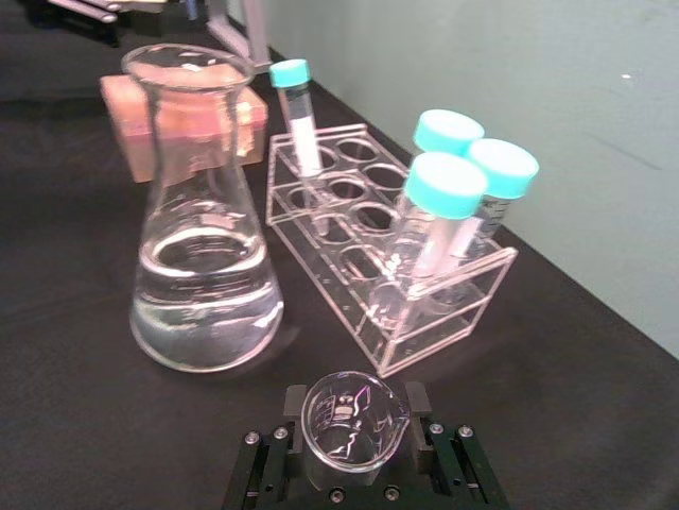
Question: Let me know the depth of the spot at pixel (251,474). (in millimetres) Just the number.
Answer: 119

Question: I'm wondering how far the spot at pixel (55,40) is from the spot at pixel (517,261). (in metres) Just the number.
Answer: 0.581

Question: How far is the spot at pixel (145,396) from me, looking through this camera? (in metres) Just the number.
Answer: 0.212

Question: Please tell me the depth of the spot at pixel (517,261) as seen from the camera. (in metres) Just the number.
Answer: 0.343

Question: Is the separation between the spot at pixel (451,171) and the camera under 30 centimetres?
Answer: Yes

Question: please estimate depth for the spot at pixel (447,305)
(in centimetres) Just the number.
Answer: 23.9

